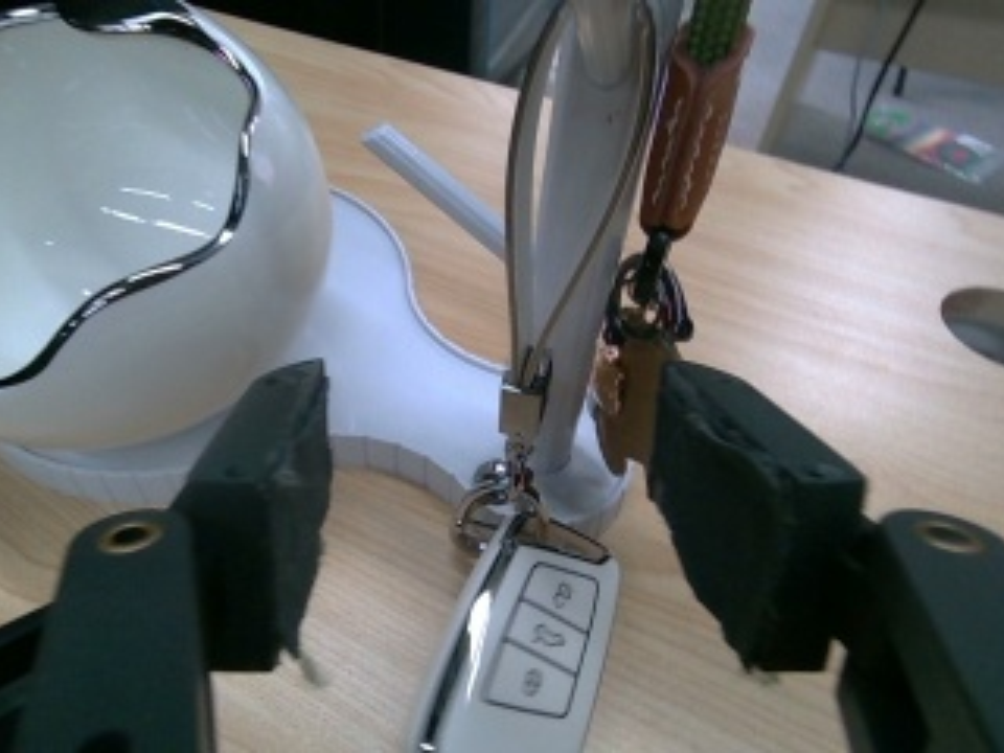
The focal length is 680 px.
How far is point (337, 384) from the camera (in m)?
0.228
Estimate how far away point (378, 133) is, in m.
0.151
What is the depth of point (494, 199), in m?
0.324
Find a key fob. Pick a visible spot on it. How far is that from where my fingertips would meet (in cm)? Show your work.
Where the fingertips would meet: pixel (491, 415), depth: about 11.2 cm
Key fob: pixel (519, 663), depth: about 15.3 cm
Forward = object depth - fingertip depth = 15.3 - 11.2 = 4.1 cm
Right of the fingertips: about 1.0 cm
Down from the fingertips: about 5.8 cm
Distance = sqrt(forward^2 + right^2 + down^2) = sqrt(4.1^2 + 1.0^2 + 5.8^2) = 7.2 cm
